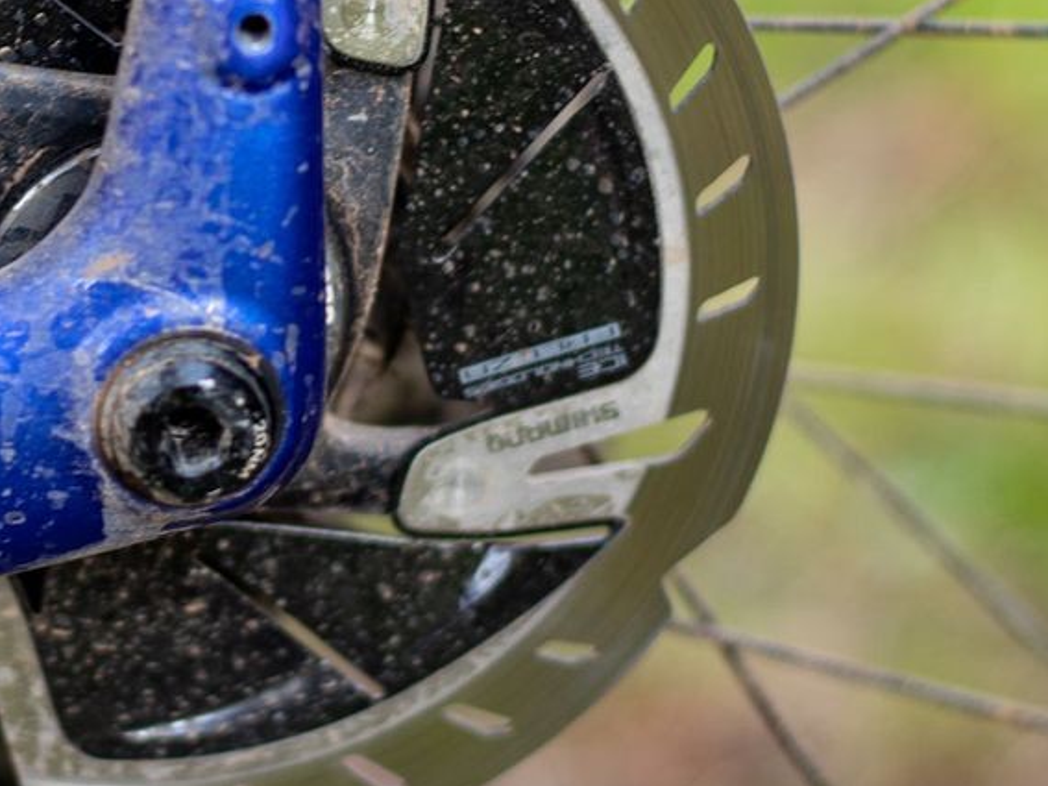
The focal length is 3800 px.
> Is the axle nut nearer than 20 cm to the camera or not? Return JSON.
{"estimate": false}
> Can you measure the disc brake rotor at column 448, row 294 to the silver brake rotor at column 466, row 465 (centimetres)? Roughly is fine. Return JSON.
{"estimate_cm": 2}
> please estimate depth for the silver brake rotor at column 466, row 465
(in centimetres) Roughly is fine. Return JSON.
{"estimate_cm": 46}
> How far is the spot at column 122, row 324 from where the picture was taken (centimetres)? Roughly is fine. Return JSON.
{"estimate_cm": 42}
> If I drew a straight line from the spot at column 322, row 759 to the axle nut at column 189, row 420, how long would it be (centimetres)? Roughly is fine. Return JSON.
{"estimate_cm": 7}
